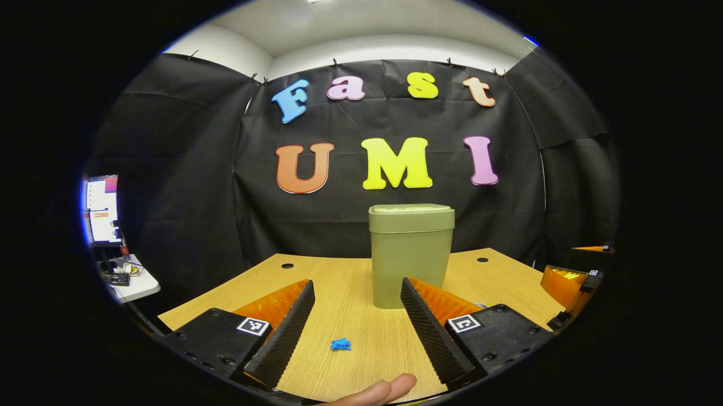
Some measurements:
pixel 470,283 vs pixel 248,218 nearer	pixel 470,283
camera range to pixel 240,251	80.9 centimeters
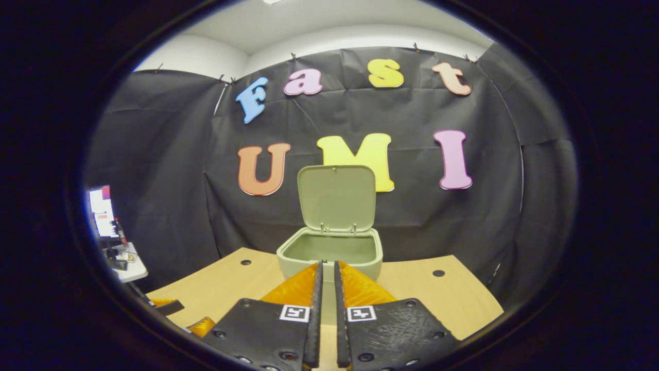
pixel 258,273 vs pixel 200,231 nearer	pixel 258,273
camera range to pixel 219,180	81.9 centimeters
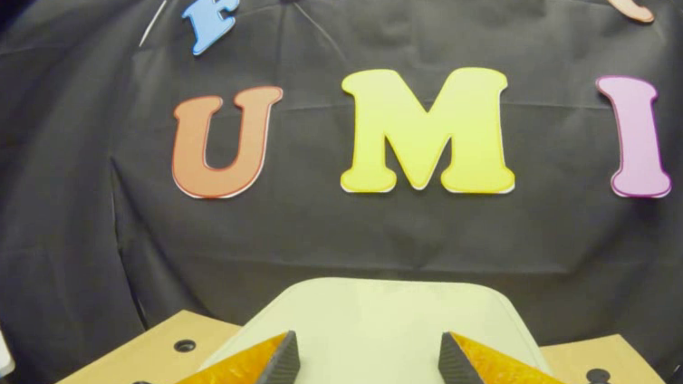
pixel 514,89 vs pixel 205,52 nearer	pixel 514,89
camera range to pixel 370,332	18.0 centimeters
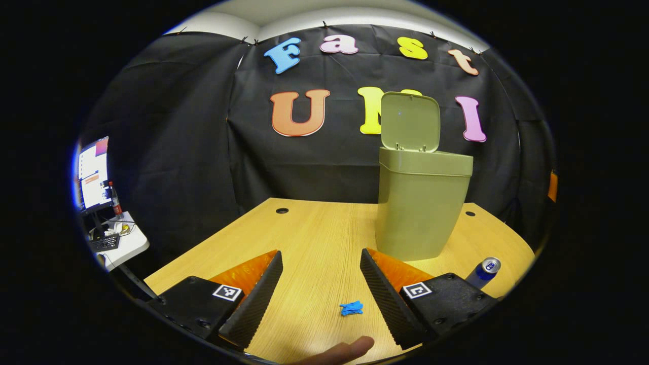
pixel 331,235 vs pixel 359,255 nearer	pixel 359,255
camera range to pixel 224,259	29.7 centimeters
